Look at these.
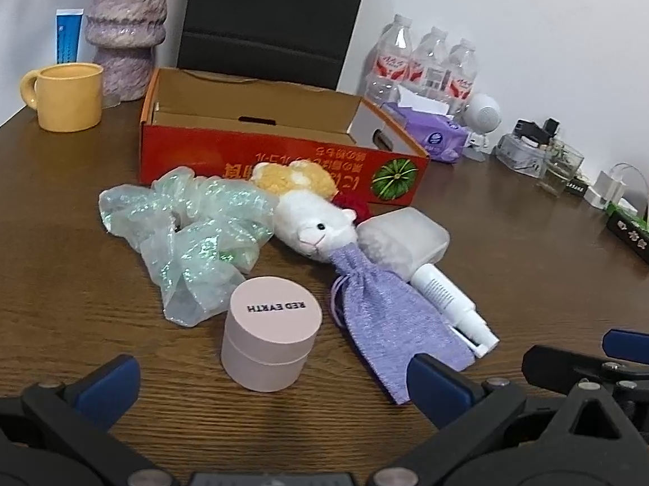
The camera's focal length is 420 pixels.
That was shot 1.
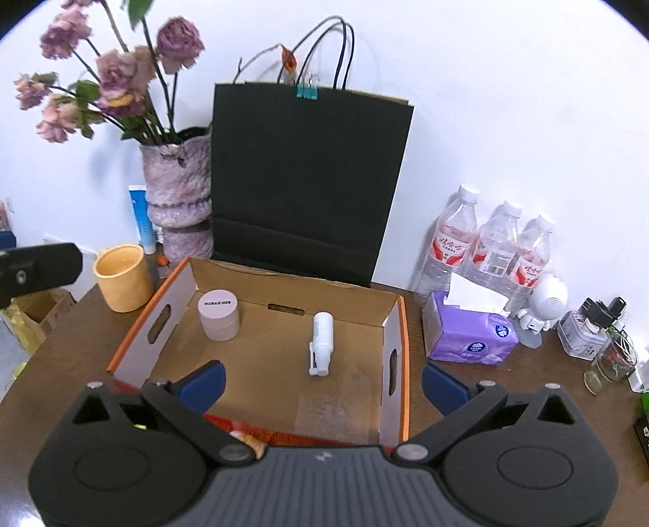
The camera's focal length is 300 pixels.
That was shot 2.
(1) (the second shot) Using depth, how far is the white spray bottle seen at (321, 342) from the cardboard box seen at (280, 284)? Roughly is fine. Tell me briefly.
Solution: That's roughly 11 cm.
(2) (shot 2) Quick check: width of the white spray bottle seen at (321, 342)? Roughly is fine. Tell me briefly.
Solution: That'd be about 3 cm.
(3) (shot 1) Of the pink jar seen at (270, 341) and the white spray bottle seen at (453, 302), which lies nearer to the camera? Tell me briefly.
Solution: Closer: the pink jar
